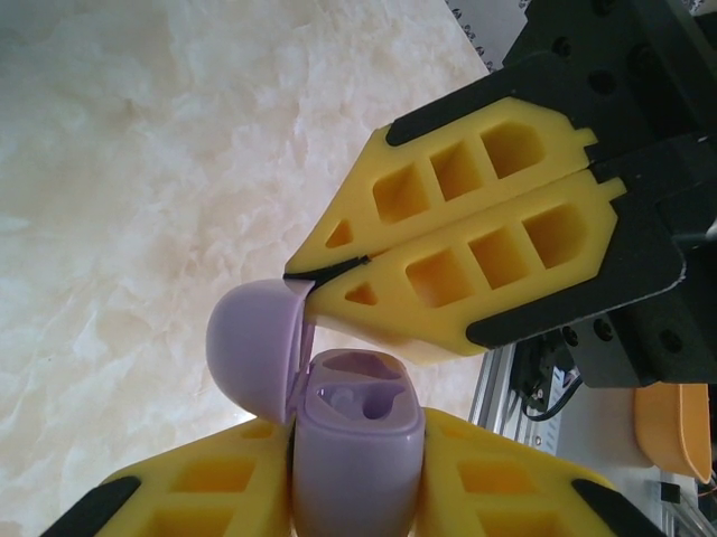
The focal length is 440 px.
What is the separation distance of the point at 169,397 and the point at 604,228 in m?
0.219

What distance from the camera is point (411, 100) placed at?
420mm

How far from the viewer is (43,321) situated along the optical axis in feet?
0.650

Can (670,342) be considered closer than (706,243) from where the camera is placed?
No

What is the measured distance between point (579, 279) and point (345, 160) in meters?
0.284

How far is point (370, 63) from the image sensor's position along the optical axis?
1.265 feet

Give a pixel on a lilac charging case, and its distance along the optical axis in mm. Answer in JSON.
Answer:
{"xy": [359, 446], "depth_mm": 61}

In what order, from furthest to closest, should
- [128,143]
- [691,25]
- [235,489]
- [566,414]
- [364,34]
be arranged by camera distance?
1. [566,414]
2. [364,34]
3. [128,143]
4. [691,25]
5. [235,489]

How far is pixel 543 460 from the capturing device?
6.8cm

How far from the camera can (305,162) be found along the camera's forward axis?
318mm

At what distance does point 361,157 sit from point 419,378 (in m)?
0.298

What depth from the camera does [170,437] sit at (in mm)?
227

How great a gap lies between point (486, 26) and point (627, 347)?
0.585m

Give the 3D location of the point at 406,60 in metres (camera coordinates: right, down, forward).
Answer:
(0.053, -0.204, 0.423)

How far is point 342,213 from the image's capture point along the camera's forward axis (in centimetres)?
9.1

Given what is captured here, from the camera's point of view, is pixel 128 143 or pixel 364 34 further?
pixel 364 34

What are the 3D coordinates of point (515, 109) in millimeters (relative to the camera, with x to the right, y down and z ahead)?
(33, -32, 87)

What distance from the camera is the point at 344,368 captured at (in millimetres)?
87
